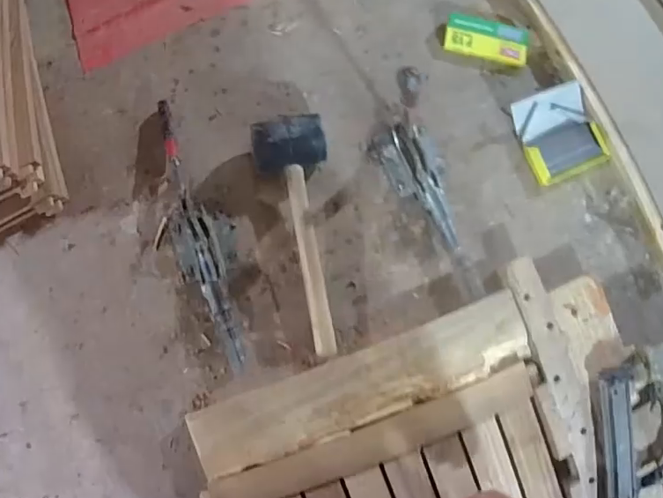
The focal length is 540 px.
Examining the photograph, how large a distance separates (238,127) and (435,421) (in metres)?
0.47

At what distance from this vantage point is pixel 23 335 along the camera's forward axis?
69.4 cm

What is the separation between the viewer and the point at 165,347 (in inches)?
26.98

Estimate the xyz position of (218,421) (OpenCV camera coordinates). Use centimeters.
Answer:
(-13.3, 20.6, 61.6)

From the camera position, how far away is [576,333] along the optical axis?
63.2 centimetres

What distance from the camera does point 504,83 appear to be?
29.19 inches

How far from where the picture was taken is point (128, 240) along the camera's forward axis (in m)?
0.71

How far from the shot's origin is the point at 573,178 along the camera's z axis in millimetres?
706

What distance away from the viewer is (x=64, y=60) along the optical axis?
773 mm

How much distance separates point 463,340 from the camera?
25.13 inches

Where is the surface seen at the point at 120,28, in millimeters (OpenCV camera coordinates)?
(-334, -359, 777)

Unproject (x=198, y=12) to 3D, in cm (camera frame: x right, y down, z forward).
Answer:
(-20.4, -37.5, 78.1)

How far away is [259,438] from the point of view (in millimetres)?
616

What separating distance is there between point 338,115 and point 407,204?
15.8 cm

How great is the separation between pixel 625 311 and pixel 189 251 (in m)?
0.61
